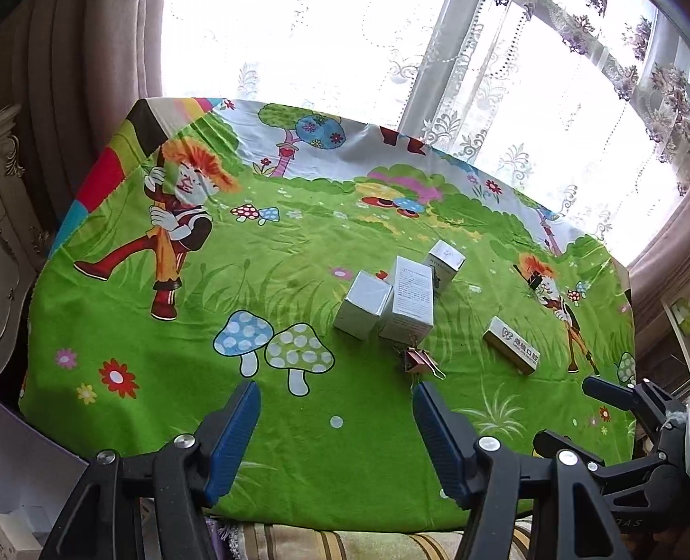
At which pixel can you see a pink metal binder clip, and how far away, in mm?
415,361, 234 millimeters
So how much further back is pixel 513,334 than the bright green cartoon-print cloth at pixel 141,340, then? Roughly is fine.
103 millimeters
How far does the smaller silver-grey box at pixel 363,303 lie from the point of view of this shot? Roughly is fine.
243 millimeters
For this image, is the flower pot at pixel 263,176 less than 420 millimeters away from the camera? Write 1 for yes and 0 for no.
Not in frame
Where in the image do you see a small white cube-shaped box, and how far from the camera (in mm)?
444,261, 317 millimeters
